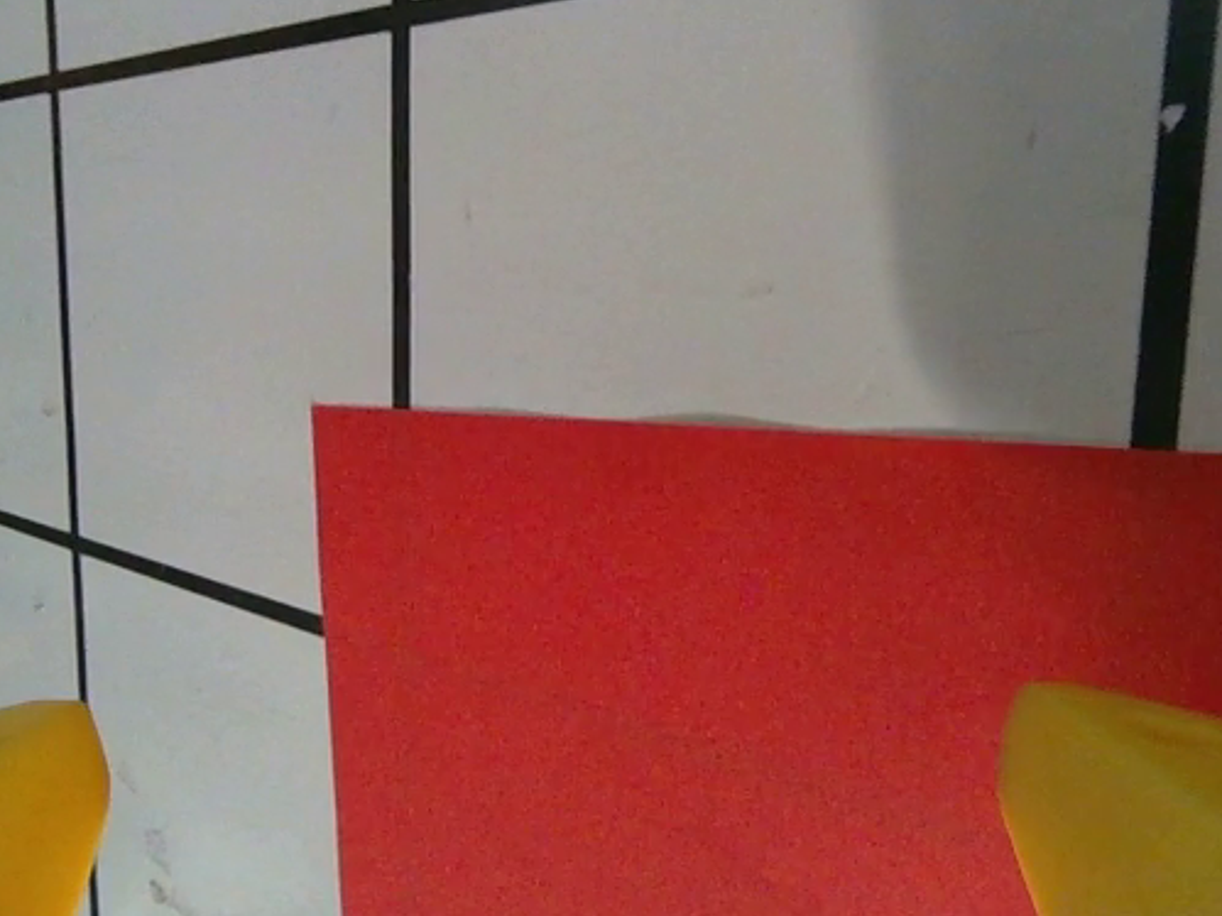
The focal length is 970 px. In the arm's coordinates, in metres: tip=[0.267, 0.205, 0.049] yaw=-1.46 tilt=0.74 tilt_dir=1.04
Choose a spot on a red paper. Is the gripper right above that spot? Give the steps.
Red paper: pixel (674, 684)
Going straight down, the gripper lands at: (720, 642)
Offset right in the image ~ -0.007 m
Offset up in the image ~ -0.007 m
Image right, in the arm's axes = (cos(yaw), sin(yaw)) = (cos(-1.46), sin(-1.46)) = (0.111, -0.994)
Image up, in the arm's axes = (-sin(yaw), cos(yaw)) = (0.994, 0.111)
Move = offset right * image right + offset up * image up = -0.007 * (0.111, -0.994) + (-0.007) * (0.994, 0.111) = (-0.008, 0.006) m
Target = tip + move = (0.267, 0.205) + (-0.008, 0.006) = (0.259, 0.211) m
Distance to move = sqrt((-0.008)**2 + 0.006**2) = 0.010 m
Lined up (within 0.02 m)? 0.010 < 0.02, so yes
